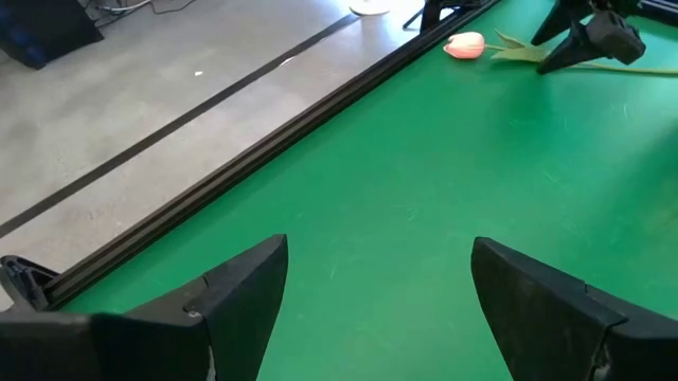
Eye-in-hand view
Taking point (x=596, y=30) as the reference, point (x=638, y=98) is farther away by 2.4 inches.
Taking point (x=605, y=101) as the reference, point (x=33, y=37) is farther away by 65.7 inches.
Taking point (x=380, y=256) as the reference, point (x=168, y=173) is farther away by 47.5 inches.
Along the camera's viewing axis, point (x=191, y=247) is 14.4 inches out.
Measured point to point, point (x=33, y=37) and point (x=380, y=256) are 110.2 inches apart.
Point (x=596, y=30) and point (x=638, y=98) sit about 5.0 inches from each other.
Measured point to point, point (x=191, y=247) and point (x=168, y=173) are 52.8 inches apart.
